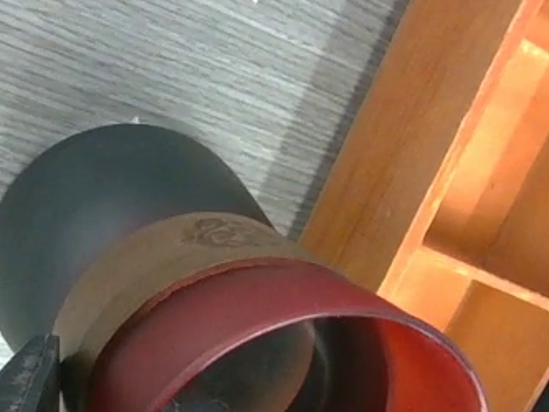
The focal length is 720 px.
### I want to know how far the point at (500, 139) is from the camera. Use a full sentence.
The point at (500, 139) has a depth from the camera of 29.8 centimeters.

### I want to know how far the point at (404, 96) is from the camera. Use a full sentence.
The point at (404, 96) has a depth from the camera of 25.1 centimeters.

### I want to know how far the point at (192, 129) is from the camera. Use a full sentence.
The point at (192, 129) has a depth from the camera of 23.7 centimeters.

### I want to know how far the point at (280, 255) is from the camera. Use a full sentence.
The point at (280, 255) has a depth from the camera of 12.5 centimeters.

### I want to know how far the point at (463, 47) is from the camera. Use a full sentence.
The point at (463, 47) has a depth from the camera of 23.8 centimeters.

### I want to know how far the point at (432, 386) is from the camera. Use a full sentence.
The point at (432, 386) has a depth from the camera of 14.0 centimeters.

